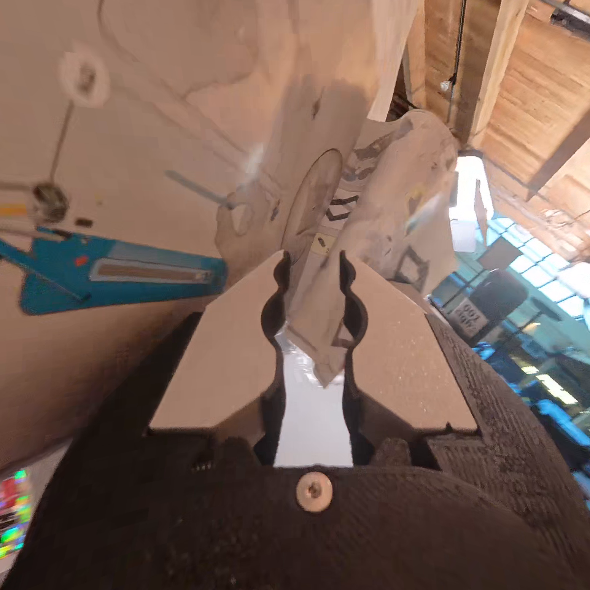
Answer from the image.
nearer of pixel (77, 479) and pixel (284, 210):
pixel (77, 479)
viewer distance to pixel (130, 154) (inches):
3
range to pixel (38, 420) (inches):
3
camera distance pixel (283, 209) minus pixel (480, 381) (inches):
4
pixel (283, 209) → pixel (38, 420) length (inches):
5
